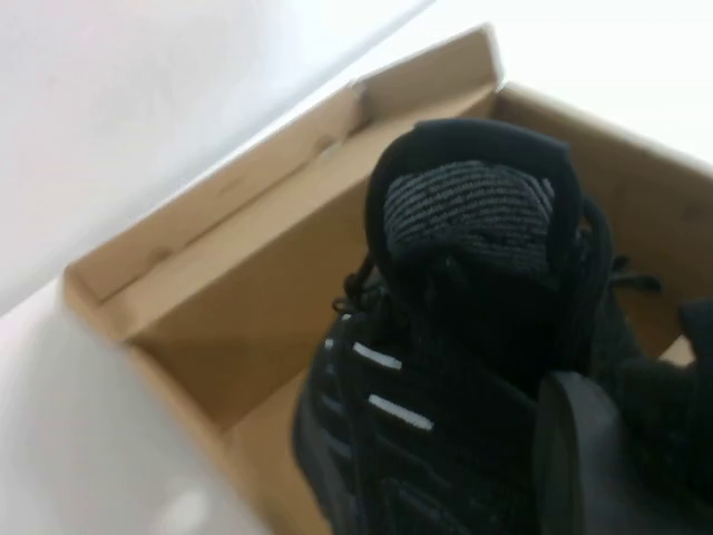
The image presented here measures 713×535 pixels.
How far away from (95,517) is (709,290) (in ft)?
1.434

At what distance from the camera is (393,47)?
2.513 feet

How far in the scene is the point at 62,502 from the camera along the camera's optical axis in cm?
47.9

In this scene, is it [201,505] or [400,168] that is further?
[201,505]

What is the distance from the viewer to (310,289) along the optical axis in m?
0.466

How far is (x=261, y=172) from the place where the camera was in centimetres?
60.0

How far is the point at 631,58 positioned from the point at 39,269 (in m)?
0.600

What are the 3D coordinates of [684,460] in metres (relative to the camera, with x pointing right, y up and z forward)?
(0.042, -0.023, 0.087)

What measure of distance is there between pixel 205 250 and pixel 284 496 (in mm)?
190

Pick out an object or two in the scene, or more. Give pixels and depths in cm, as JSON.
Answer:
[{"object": "box", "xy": [256, 301], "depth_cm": 43.9}]

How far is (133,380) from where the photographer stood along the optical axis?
53.7cm

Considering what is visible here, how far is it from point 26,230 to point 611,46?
589mm

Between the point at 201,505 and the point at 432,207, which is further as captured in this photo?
the point at 201,505

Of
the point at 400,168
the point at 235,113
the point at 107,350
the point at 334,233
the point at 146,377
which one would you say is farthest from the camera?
the point at 235,113

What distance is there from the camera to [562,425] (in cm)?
9.3

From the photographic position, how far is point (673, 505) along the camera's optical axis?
0.295 ft

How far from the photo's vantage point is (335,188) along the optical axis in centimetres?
45.2

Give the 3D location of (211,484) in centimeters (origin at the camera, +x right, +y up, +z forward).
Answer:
(-9.7, -13.8, 46.4)
